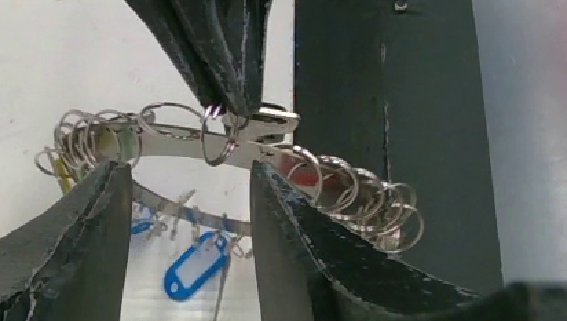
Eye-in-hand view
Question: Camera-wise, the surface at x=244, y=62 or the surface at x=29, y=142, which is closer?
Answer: surface at x=244, y=62

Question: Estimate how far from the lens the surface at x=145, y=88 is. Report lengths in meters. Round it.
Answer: 0.39

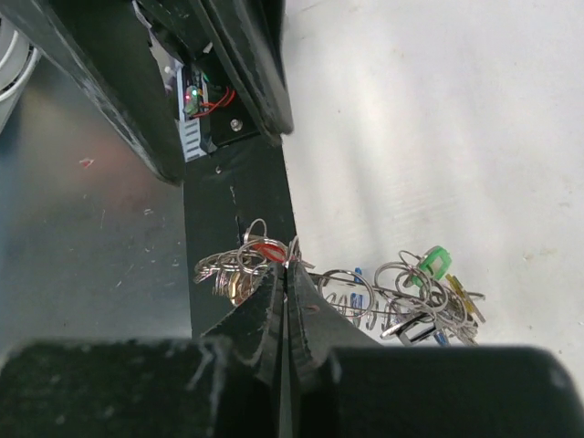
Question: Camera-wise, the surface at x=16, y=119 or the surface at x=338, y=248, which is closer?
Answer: surface at x=338, y=248

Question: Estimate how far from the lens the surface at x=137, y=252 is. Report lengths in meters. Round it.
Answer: 0.45

